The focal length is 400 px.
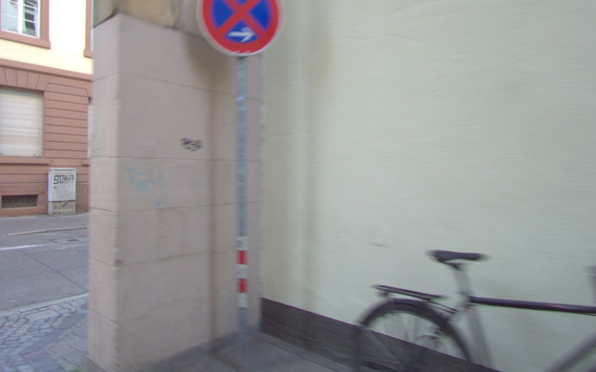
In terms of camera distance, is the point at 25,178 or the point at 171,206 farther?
the point at 171,206

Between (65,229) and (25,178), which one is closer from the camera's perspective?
(65,229)

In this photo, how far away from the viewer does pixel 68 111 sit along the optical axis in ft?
43.1

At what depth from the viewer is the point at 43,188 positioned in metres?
12.6

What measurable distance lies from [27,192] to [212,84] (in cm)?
1233

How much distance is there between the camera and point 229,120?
10.3 feet

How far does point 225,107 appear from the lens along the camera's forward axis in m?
3.12

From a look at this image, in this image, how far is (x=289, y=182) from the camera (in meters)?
3.31

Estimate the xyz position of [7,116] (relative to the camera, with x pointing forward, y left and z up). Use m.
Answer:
(11.96, 9.21, 2.14)

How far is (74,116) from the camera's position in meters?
13.3

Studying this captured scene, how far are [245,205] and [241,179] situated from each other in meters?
0.22

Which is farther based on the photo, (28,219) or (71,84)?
(71,84)

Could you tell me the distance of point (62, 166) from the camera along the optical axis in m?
13.1

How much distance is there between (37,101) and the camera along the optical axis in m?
12.6

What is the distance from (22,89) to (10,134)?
4.76 ft

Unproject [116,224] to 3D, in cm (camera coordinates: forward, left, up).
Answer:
(1218, 571, -118)

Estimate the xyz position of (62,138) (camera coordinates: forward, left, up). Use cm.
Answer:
(1305, 807, 155)

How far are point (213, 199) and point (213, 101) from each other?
2.43 feet

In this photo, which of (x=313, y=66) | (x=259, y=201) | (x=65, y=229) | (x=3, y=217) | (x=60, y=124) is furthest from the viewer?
(x=60, y=124)

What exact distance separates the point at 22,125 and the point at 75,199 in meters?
2.86

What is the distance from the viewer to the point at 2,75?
38.1 ft

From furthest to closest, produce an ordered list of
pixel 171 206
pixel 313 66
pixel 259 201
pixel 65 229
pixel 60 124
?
pixel 171 206 > pixel 60 124 > pixel 65 229 > pixel 259 201 > pixel 313 66

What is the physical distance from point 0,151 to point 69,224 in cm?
325
